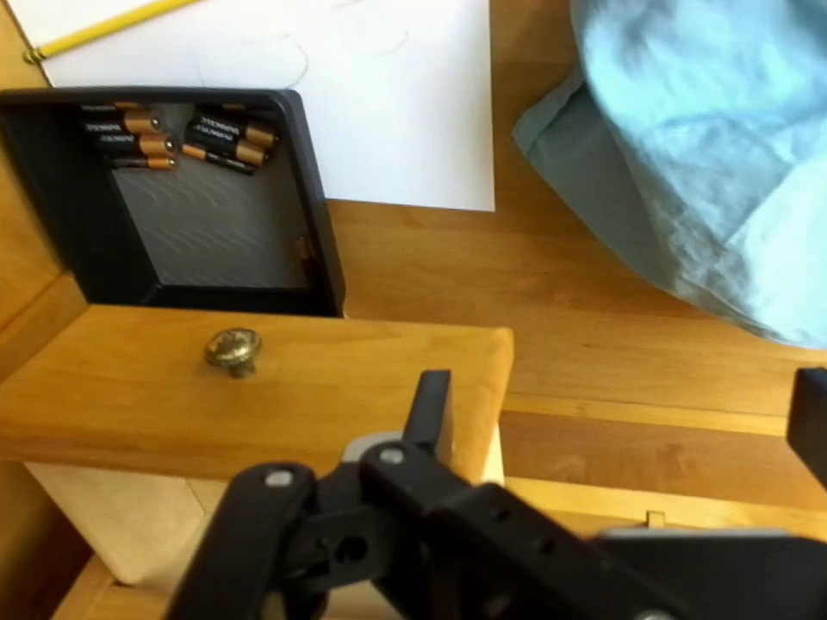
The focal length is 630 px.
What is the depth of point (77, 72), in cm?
38.3
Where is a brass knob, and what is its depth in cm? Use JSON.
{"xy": [233, 349], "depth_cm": 24.9}
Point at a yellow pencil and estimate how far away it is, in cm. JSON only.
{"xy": [116, 28], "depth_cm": 36.0}
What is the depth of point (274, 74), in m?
0.365
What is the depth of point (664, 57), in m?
0.258
